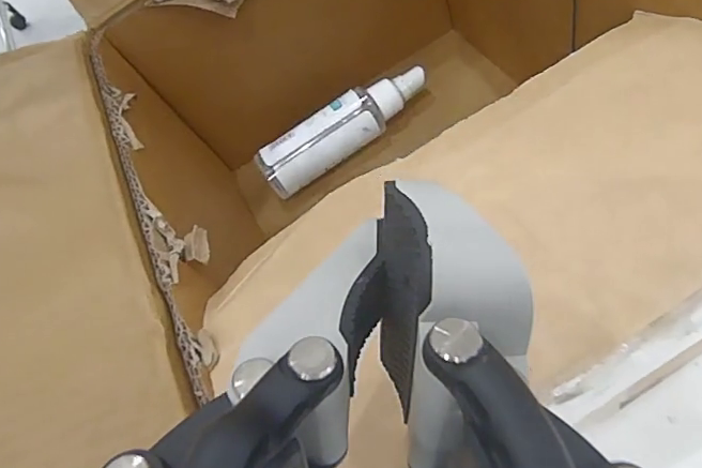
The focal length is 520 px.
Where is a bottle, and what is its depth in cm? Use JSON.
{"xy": [354, 119], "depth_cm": 38.7}
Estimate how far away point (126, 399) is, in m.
0.15
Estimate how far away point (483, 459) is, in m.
0.07
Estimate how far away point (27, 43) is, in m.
1.87
